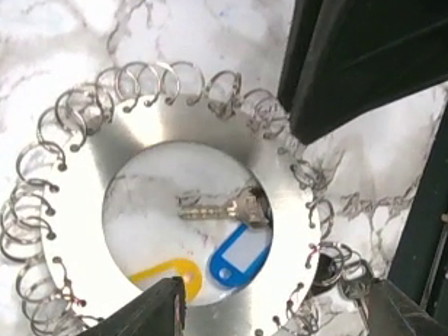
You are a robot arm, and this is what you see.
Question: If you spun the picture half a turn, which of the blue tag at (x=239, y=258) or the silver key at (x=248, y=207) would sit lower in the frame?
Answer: the silver key

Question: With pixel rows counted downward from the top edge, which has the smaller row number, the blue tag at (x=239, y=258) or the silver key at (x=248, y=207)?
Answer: the silver key

